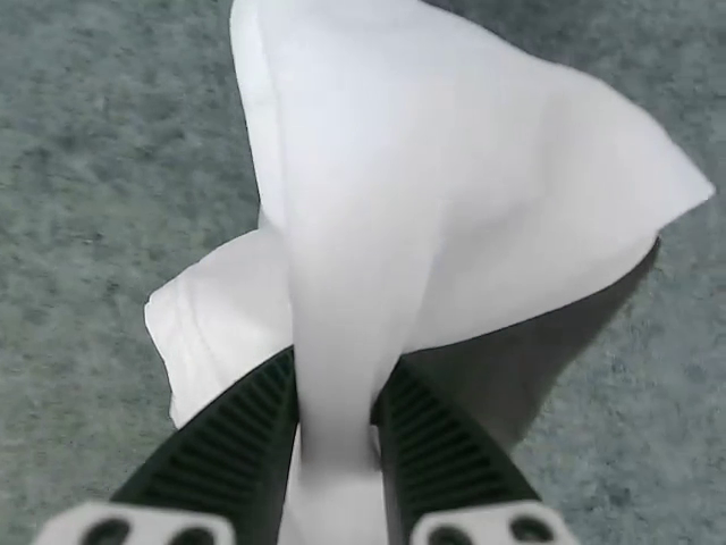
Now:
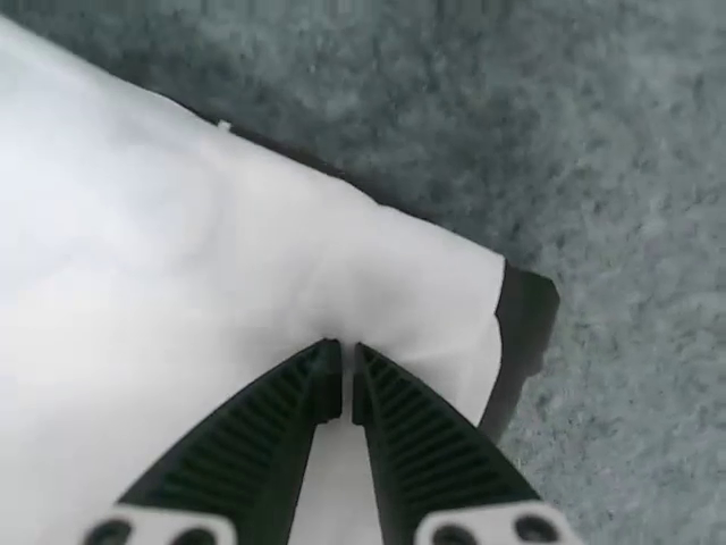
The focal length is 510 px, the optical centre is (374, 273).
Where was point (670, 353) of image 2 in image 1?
[710, 298]
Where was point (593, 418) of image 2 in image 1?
[659, 326]
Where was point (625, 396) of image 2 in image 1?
[679, 317]
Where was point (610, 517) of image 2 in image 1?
[658, 387]
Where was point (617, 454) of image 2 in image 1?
[668, 351]
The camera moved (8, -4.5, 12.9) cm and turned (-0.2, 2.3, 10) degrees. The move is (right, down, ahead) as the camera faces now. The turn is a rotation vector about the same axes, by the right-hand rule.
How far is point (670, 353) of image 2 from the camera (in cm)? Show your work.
Same point in image 1: (710, 298)
Lens distortion: small
Without the rotation = (710, 298) rotated by (0.2, -2.3, -10) degrees = (681, 240)
Disparity in y = 240 - 353 = -113 px
Pixels from centre = 240 - 273 = -33 px
Depth = (focal length · move down - pixels from centre · move ahead) / disparity = (510 · (-4.5) - (-33) · 12.9) / (-113) = (-2295 - (-425.7)) / (-113) = -1869.3 / (-113) = 16.5 cm
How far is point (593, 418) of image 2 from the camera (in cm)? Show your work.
Same point in image 1: (659, 326)
Lens distortion: small
Without the rotation = (659, 326) rotated by (0.2, -2.3, -10) degrees = (637, 276)
Disparity in y = 276 - 418 = -142 px
Pixels from centre = 276 - 273 = 3 px
Depth = (focal length · move down - pixels from centre · move ahead) / disparity = (510 · (-4.5) - 3 · 12.9) / (-142) = (-2295 - 38.7) / (-142) = -2333.7 / (-142) = 16.4 cm
